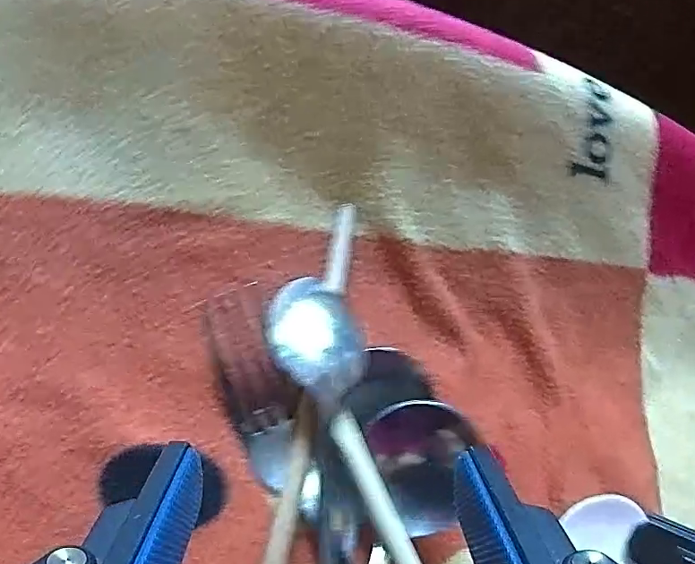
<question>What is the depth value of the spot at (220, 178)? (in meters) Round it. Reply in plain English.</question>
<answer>Approximately 0.18 m.</answer>
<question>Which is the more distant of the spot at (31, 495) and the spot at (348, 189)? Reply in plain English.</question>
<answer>Probably the spot at (348, 189).</answer>
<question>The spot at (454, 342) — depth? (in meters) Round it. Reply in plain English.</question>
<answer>Approximately 0.20 m.</answer>
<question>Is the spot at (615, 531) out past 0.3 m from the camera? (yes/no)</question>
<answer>no</answer>
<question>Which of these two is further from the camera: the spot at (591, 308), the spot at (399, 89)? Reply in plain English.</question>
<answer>Farther: the spot at (591, 308)</answer>
